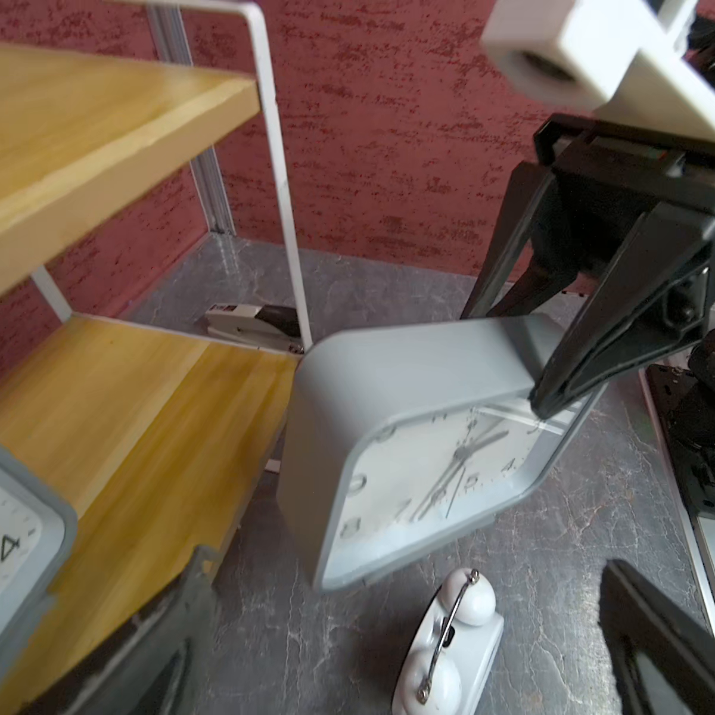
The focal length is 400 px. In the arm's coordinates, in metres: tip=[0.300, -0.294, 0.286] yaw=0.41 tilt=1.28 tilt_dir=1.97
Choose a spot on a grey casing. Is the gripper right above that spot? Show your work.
Grey casing: pixel (375, 378)
Where the gripper would land: below the image
Gap right in the image: about -0.010 m
Gap up in the image: about 0.055 m
Image right, in the arm's axes = (cos(yaw), sin(yaw)) = (cos(0.41), sin(0.41)) = (0.917, 0.399)
Image up, in the arm's axes = (-sin(yaw), cos(yaw)) = (-0.399, 0.917)
Move = gap right * image right + gap up * image up = -0.010 * (0.917, 0.399) + 0.055 * (-0.399, 0.917) = (-0.031, 0.046) m
Goal = tip + move = (0.300, -0.294) + (-0.031, 0.046) = (0.269, -0.248) m
Distance to move = sqrt((-0.031)^2 + 0.046^2) = 0.055 m
Lined up (within 0.02 m)? 0.055 >= 0.02, so no
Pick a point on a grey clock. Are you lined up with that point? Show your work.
Grey clock: pixel (419, 443)
Where the gripper would land: below the image
Gap right in the image: about 0.007 m
Gap up in the image: about 0.058 m
Image right, in the arm's axes = (cos(yaw), sin(yaw)) = (cos(0.41), sin(0.41)) = (0.917, 0.399)
Image up, in the arm's axes = (-sin(yaw), cos(yaw)) = (-0.399, 0.917)
Move = gap right * image right + gap up * image up = 0.007 * (0.917, 0.399) + 0.058 * (-0.399, 0.917) = (-0.017, 0.056) m
Goal = tip + move = (0.300, -0.294) + (-0.017, 0.056) = (0.283, -0.238) m
Distance to move = sqrt((-0.017)^2 + 0.056^2) = 0.059 m
Lined up (within 0.02 m)? 0.059 >= 0.02, so no
